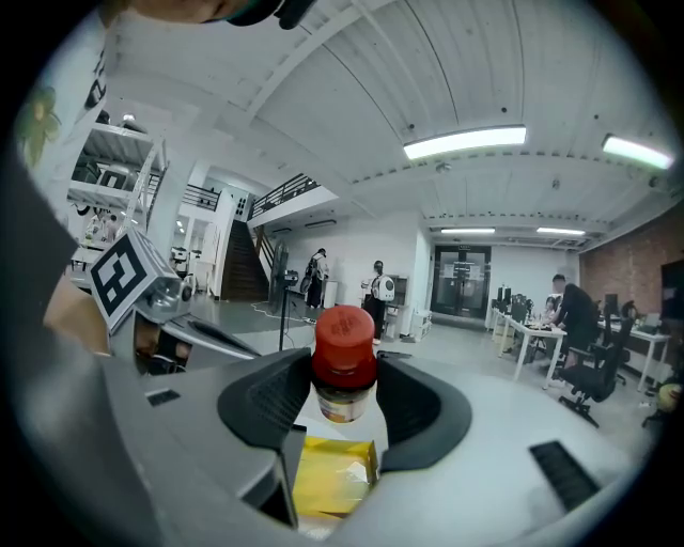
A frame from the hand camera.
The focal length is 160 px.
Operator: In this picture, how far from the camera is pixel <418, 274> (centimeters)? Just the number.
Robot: 340.2
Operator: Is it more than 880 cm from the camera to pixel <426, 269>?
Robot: No.
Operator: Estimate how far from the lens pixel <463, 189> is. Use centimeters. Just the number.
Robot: 227.9
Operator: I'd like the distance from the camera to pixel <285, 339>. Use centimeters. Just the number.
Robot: 213.5
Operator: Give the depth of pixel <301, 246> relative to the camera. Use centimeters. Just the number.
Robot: 547.9
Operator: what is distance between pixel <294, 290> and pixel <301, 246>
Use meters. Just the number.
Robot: 1.542
